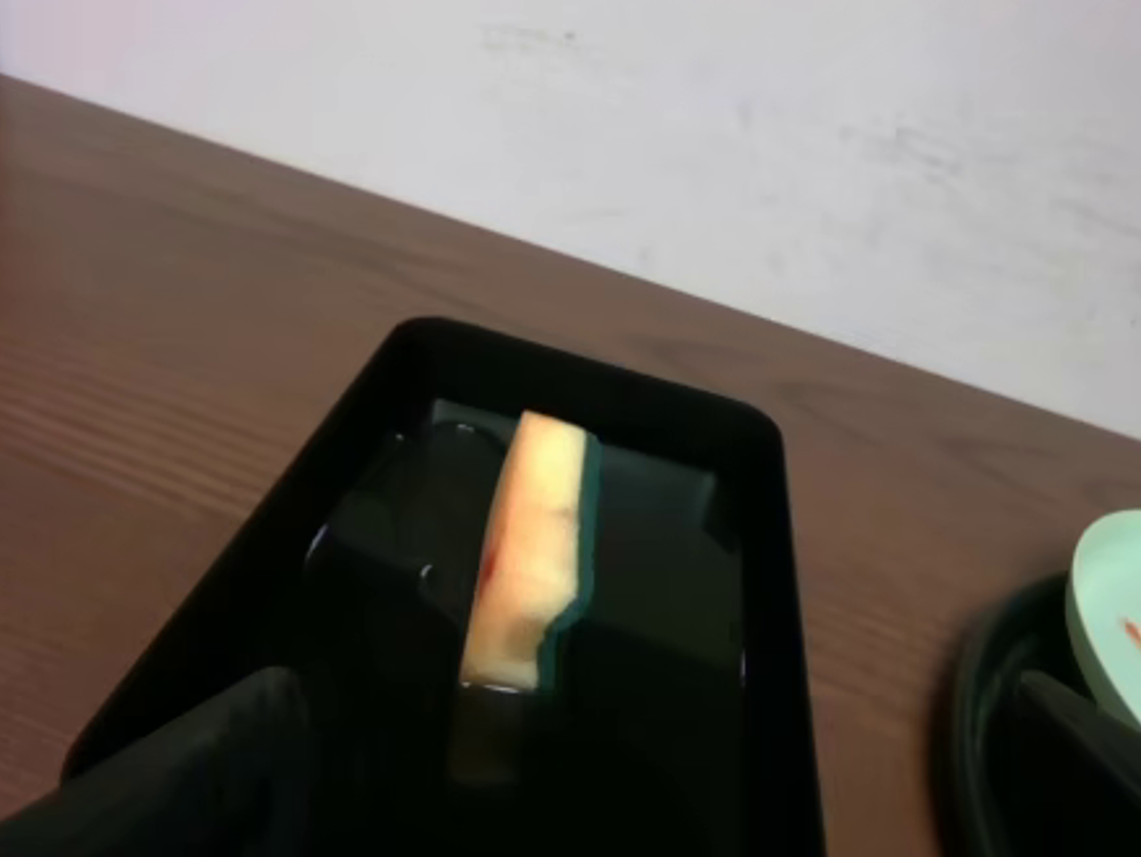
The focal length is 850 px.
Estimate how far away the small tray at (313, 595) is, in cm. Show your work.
True size ≈ 20.2 cm
Edge pixels: (187, 597), (794, 602)
Size in pixels = sqrt((794 - 187)^2 + (602 - 597)^2) = 607 px
Distance from the camera = focal length * true size / size in pixels = 850 * 20.2 / 607 = 28.3 cm
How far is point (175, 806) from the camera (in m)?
0.068
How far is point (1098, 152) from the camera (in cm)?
51.9
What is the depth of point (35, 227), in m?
0.453
